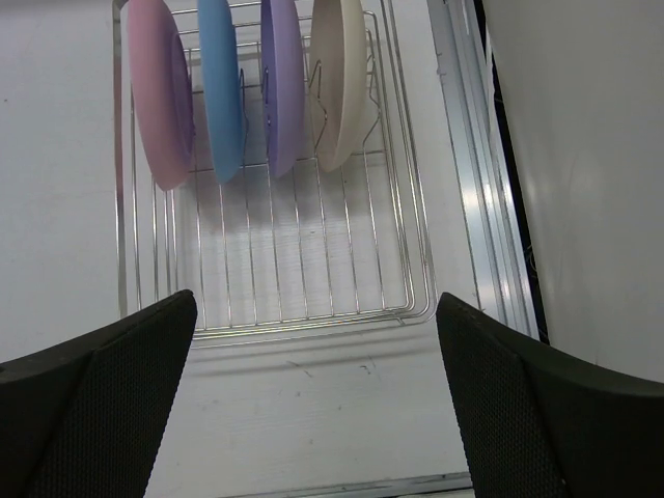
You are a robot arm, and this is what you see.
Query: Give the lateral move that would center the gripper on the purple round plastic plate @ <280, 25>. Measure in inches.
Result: Just about 1.5 in to the left.
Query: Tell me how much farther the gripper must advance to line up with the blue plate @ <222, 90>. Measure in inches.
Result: 9.6 in from the fingertips.
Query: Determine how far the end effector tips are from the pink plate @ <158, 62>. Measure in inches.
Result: Estimated at 11.8 in.
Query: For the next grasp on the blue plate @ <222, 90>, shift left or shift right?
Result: Left, that's it.
